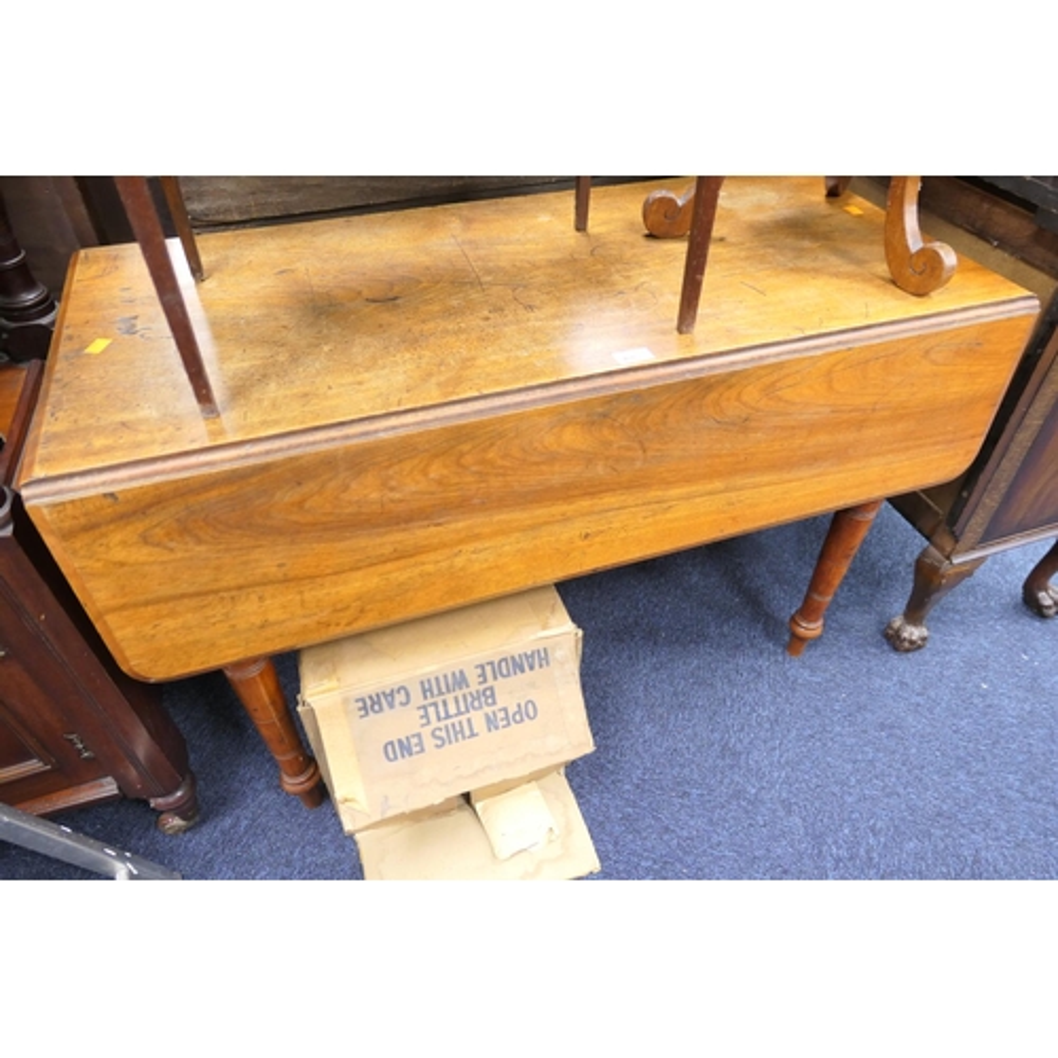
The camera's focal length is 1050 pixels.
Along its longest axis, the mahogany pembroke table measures 105.5 centimetres.
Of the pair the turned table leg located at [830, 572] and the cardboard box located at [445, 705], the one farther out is the turned table leg.
